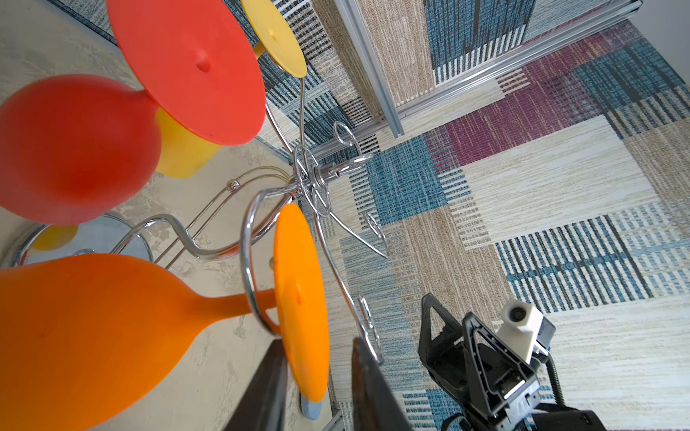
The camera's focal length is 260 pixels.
[INFO] the surface at x=361, y=78–the surface at x=39, y=148 distance (centimeters): 66.1
[INFO] depth to the surface at x=37, y=127 (centimeters): 11.5
[INFO] closer: the surface at x=57, y=252 or the surface at x=361, y=78: surface at x=57, y=252
[INFO] the surface at x=342, y=149 z-depth (centimeters): 89.9
[INFO] more distant: the surface at x=319, y=134 or the surface at x=188, y=374: surface at x=319, y=134
[INFO] depth to the surface at x=39, y=148 (centimeters): 11.8
